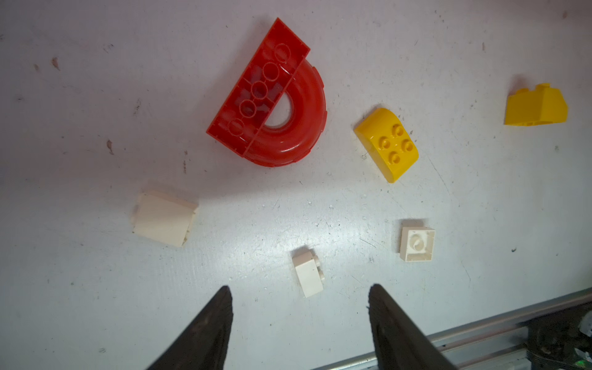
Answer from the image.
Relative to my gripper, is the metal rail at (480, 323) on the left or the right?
right
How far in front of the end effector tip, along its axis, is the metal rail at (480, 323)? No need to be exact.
0.09 meters
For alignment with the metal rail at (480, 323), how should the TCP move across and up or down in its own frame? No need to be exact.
0.22 meters to the right and 0.17 meters down
